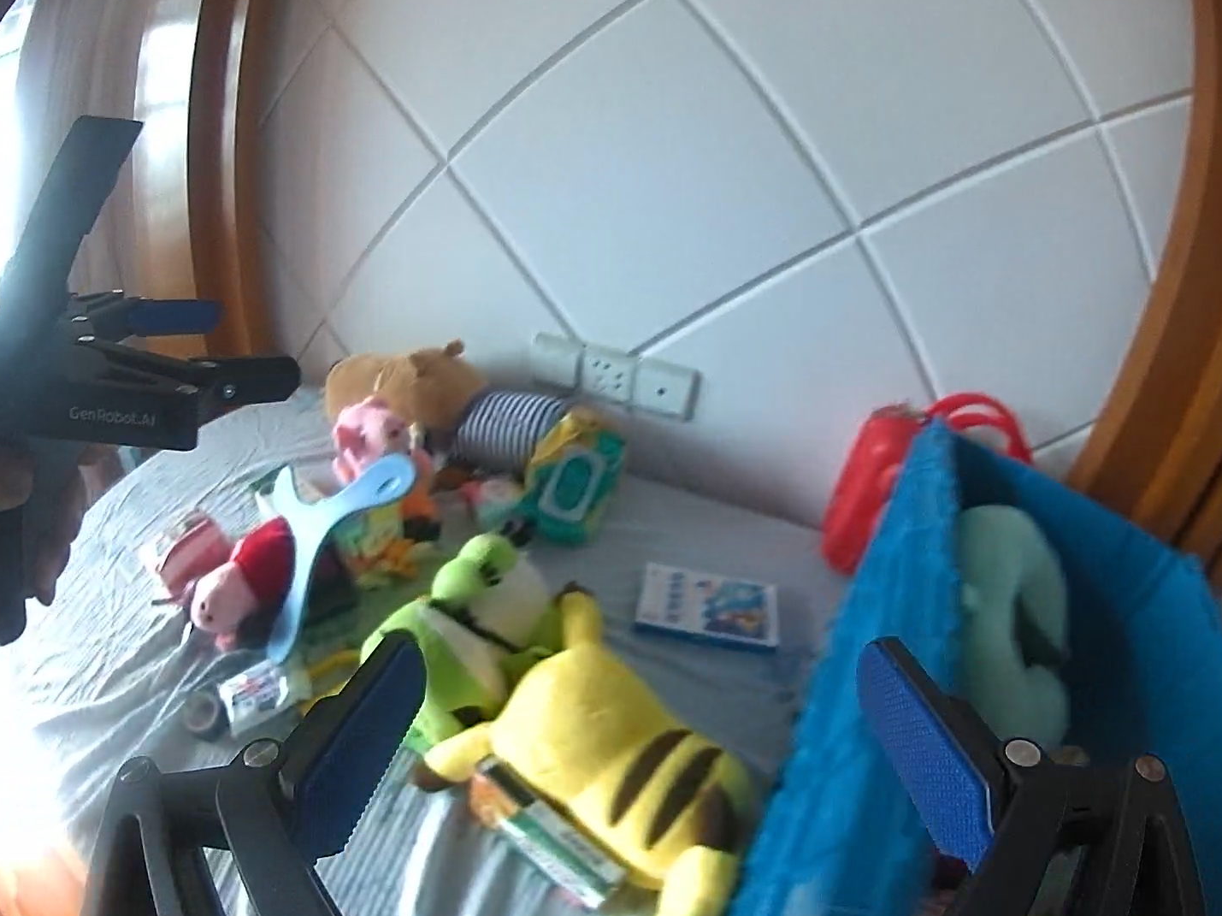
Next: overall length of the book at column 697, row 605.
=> 166 mm
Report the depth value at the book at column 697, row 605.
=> 602 mm
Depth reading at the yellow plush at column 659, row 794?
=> 326 mm
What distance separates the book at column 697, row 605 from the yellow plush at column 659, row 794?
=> 292 mm
